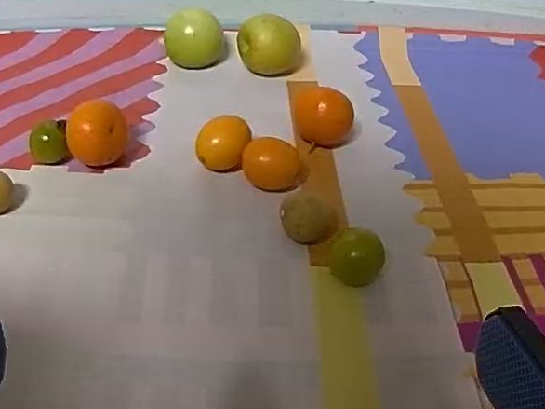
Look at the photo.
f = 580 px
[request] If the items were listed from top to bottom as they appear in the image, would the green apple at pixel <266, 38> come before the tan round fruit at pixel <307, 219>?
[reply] yes
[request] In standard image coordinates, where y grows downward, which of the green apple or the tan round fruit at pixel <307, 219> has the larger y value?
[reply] the tan round fruit
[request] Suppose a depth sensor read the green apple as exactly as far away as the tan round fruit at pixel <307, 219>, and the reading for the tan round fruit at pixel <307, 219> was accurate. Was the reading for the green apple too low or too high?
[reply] too low
